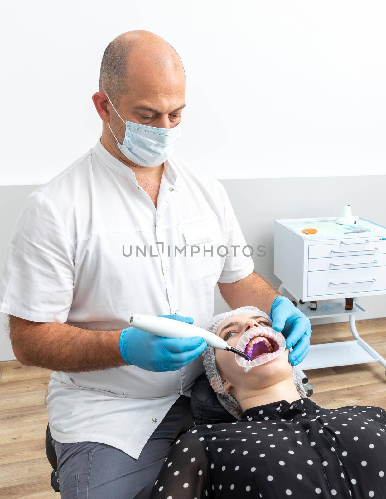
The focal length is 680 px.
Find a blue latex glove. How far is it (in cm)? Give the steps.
Pixel: (159, 349)
Edge pixels: (119, 348), (207, 346)
Span in pixels = √((207 - 119)² + (348 - 346)²) = 88 px
Real span ≈ 16.4 cm
Depth = focal length · real span / span in pixels = 680 · 16.4 / 88 = 126.7 cm
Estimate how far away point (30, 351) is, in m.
1.358
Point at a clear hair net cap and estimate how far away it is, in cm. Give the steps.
Pixel: (214, 372)
Edge pixels: (223, 313), (240, 418)
Span in pixels = √((240 - 223)² + (418 - 313)²) = 106 px
Real span ≈ 23.7 cm
Depth = focal length · real span / span in pixels = 680 · 23.7 / 106 = 152.0 cm
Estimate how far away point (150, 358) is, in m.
1.267
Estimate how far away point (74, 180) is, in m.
1.430
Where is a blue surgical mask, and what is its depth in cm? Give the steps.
Pixel: (147, 142)
Edge pixels: (109, 129), (174, 147)
Span in pixels = √((174 - 109)² + (147 - 129)²) = 67 px
Real span ≈ 14.0 cm
Depth = focal length · real span / span in pixels = 680 · 14.0 / 67 = 142.1 cm
